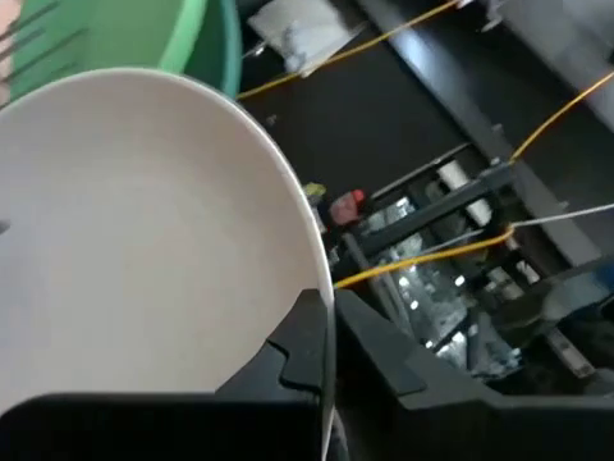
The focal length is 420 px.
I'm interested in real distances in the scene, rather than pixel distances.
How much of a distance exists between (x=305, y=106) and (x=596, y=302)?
3.37 m

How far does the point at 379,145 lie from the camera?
11.243 feet

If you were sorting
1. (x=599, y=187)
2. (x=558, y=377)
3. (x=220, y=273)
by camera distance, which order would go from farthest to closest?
(x=599, y=187), (x=558, y=377), (x=220, y=273)

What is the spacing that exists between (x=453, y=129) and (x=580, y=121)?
86.5 cm

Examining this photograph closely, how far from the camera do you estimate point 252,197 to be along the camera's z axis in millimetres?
131

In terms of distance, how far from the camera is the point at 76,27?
0.32 m

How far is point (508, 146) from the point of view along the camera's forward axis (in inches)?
128.11

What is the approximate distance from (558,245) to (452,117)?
1240 mm

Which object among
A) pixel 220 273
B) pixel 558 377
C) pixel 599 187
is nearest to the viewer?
pixel 220 273

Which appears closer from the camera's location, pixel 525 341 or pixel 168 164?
pixel 168 164

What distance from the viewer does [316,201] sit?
2.20 m

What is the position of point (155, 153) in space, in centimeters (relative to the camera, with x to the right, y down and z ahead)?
(-5.5, -2.8, 14.6)

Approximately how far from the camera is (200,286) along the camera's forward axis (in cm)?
13.9

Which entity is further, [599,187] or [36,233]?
[599,187]

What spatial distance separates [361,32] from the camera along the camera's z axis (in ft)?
11.61

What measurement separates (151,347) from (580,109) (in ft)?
12.40

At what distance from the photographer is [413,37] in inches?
138.05

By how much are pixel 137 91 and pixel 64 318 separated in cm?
8.6

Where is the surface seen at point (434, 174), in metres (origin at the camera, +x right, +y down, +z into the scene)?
(1.012, -0.446, 3.396)

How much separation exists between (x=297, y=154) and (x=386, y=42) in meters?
1.21

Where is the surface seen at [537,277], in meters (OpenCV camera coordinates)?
(0.187, 0.038, 0.348)

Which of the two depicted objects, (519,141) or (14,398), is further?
(519,141)

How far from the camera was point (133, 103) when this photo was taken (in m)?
0.14
